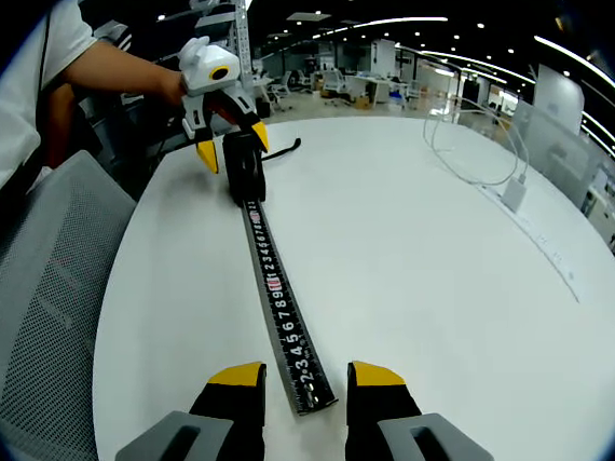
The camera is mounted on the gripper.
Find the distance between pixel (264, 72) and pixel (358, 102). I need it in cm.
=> 235.5 centimeters.
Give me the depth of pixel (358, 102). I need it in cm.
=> 366.7 centimeters.
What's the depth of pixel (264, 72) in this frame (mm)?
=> 4278 millimeters.
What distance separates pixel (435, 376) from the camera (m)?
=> 0.125 meters.
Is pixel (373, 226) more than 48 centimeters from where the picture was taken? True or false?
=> False.
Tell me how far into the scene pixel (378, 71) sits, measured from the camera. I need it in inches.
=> 166.4 inches.
